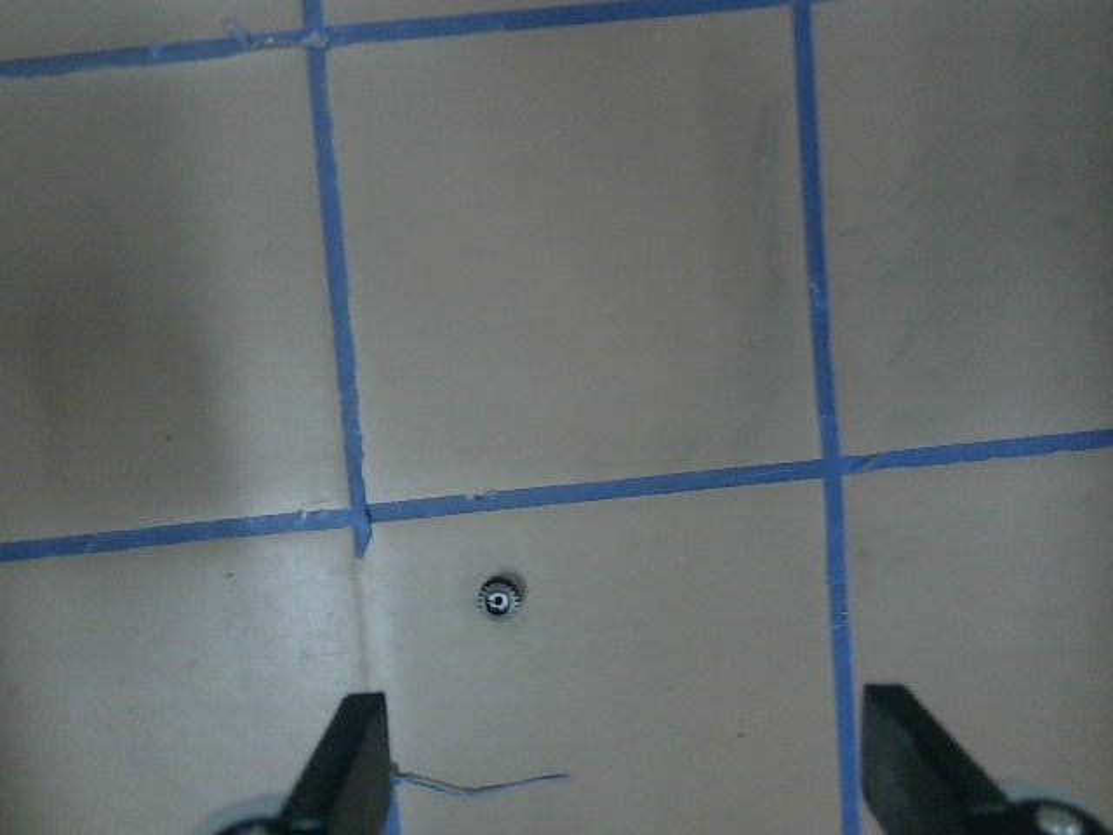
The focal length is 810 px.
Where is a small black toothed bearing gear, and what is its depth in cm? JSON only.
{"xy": [499, 595], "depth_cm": 42.1}
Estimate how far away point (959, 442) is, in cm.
42.5
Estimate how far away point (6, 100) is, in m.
0.398
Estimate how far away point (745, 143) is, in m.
0.411
